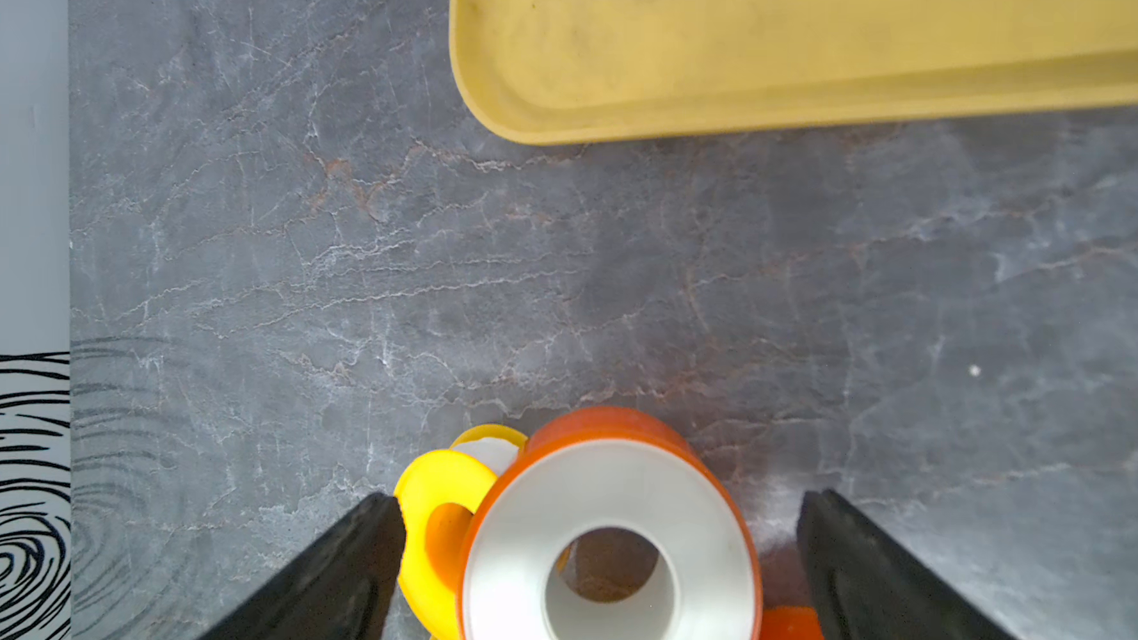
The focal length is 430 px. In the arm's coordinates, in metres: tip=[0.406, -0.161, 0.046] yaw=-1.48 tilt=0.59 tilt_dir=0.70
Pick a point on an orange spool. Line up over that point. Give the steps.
Orange spool: pixel (520, 544)
Spot straight below the gripper: (608, 496)
Gap right in the picture ≈ -0.019 m
Gap up in the picture ≈ -0.010 m
Picture right, in the arm's axes = (cos(yaw), sin(yaw)) = (cos(-1.48), sin(-1.48)) = (0.091, -0.996)
Picture up, in the arm's axes = (-sin(yaw), cos(yaw)) = (0.996, 0.091)
Move = gap right * picture right + gap up * picture up = -0.019 * (0.091, -0.996) + (-0.010) * (0.996, 0.091) = (-0.012, 0.018) m
Goal = tip + move = (0.406, -0.161) + (-0.012, 0.018) = (0.394, -0.143) m
Length of the move = sqrt((-0.012)^2 + 0.018^2) = 0.022 m
Lined up already (within 0.02 m)? 0.022 >= 0.02, so no
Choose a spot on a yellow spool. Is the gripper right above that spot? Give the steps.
Yellow spool: pixel (435, 510)
Spot straight below the gripper: (608, 496)
Gap right in the picture ≈ -0.065 m
Gap up in the picture ≈ -0.023 m
Picture right, in the arm's axes = (cos(yaw), sin(yaw)) = (cos(-1.48), sin(-1.48)) = (0.091, -0.996)
Picture up, in the arm's axes = (-sin(yaw), cos(yaw)) = (0.996, 0.091)
Move = gap right * picture right + gap up * picture up = -0.065 * (0.091, -0.996) + (-0.023) * (0.996, 0.091) = (-0.029, 0.063) m
Goal = tip + move = (0.406, -0.161) + (-0.029, 0.063) = (0.377, -0.098) m
Length of the move = sqrt((-0.029)^2 + 0.063^2) = 0.069 m
Lined up (within 0.02 m)? 0.069 >= 0.02, so no
